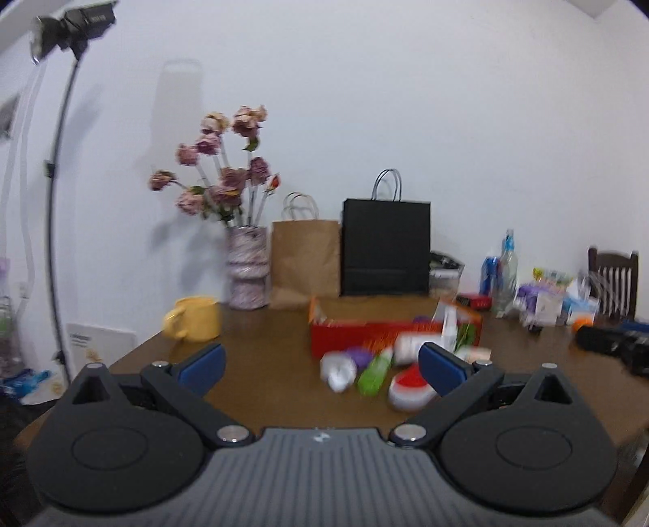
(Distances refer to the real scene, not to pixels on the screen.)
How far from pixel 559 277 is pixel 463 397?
1170mm

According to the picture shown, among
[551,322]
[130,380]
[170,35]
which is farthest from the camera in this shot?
[170,35]

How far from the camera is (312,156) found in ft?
3.004

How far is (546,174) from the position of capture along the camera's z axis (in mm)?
908

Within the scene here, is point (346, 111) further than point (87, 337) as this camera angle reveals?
No

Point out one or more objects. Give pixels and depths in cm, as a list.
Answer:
- wooden table [264,365]: 49.1 cm

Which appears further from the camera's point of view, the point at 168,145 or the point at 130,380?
the point at 168,145

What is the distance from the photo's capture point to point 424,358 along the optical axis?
0.130 m

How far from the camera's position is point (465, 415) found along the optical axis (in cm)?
6.8

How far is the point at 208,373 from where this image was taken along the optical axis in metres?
0.117

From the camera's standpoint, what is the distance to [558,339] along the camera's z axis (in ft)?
1.826

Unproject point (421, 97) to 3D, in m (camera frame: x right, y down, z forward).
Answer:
(0.338, -0.603, 0.887)

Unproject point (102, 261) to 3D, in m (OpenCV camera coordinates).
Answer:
(-0.866, -0.038, 0.956)

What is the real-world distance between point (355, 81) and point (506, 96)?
0.601 meters

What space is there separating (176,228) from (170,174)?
224mm

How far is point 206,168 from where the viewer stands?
2.992ft

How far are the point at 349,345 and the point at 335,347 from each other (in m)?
0.026

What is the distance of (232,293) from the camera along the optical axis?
0.873 meters
